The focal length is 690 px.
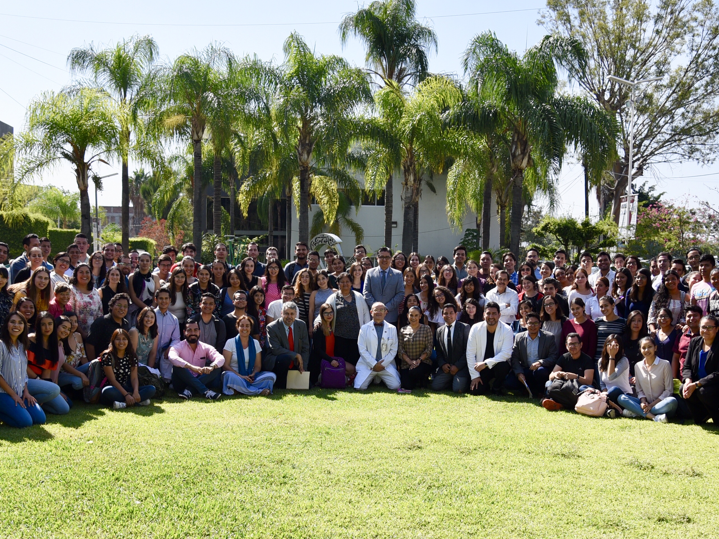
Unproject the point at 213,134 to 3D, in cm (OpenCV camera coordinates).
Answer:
(-441, -406, 2097)

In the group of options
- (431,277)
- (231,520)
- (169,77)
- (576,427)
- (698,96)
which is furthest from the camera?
(698,96)

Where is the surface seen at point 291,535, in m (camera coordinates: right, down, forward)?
(-0.43, 1.68, 4.26)

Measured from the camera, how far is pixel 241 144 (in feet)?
71.8

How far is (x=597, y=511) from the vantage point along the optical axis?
4783mm

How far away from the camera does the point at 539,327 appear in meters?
9.47

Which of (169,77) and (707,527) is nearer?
(707,527)

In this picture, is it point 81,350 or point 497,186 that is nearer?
point 81,350

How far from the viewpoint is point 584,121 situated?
1844 centimetres

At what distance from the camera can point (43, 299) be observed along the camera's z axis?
782 cm

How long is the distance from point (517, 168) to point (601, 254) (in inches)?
364

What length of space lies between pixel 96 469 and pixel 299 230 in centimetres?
1978

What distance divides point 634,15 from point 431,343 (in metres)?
25.0

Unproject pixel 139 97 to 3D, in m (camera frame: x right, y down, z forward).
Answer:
(-6.72, -5.24, 21.34)

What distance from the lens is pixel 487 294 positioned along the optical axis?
11100 mm

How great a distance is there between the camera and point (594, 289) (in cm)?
1073

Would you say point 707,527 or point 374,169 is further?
point 374,169

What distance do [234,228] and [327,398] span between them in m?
29.1

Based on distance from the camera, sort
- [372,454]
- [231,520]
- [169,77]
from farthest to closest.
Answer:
[169,77], [372,454], [231,520]

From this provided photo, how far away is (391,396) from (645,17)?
26530 mm

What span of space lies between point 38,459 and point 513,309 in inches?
277

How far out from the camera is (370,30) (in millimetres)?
24062

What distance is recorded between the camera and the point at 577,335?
29.1 feet
